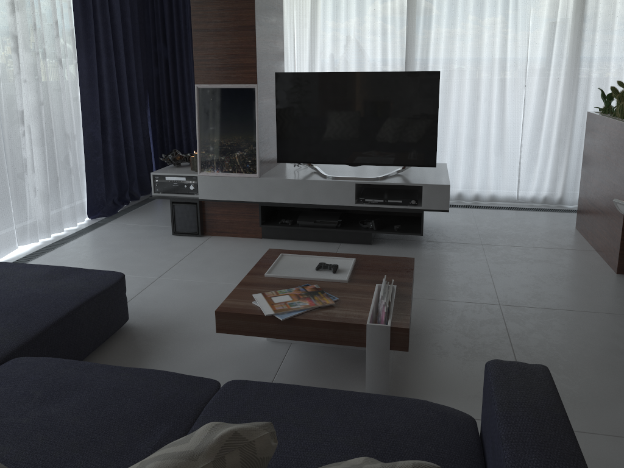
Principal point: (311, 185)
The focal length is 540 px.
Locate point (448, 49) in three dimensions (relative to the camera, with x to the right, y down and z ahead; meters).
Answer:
(1.27, -1.28, 5.04)

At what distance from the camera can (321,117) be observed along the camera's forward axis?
4111 millimetres

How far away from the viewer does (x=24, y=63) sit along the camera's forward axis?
156 inches

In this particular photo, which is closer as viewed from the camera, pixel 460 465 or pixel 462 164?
pixel 460 465

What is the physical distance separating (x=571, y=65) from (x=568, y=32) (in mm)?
298

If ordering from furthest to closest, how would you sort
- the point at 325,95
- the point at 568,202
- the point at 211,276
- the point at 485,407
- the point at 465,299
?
the point at 568,202 → the point at 325,95 → the point at 211,276 → the point at 465,299 → the point at 485,407

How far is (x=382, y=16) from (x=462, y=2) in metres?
0.74

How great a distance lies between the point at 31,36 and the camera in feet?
13.2

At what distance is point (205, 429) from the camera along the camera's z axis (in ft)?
3.52

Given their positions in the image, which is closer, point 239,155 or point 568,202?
point 239,155

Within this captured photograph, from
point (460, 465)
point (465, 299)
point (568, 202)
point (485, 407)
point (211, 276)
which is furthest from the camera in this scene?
point (568, 202)

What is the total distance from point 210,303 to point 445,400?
1473 millimetres

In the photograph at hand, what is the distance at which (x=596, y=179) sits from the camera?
3.98 m

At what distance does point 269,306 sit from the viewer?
2.26 m

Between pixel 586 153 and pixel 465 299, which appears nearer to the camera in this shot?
pixel 465 299

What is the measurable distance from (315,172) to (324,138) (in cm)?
32

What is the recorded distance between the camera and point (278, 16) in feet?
14.8

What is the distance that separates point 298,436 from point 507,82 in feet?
14.2

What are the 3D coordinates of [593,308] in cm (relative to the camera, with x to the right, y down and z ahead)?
(157, 68, 300)

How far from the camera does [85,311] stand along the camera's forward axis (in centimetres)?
245

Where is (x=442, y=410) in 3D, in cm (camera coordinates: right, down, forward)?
(40, 69, 165)

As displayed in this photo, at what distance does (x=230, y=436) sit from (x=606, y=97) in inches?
158

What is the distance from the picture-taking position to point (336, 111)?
408 centimetres
